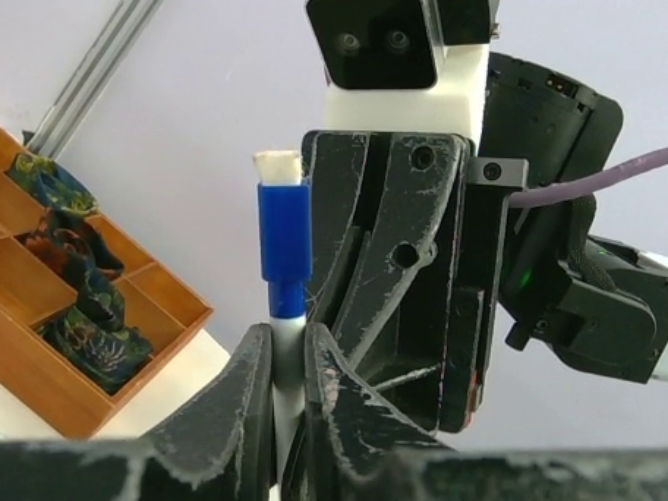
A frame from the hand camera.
### fingertips—the pen at pixel (283, 197) distance (centimetres)?
4 centimetres

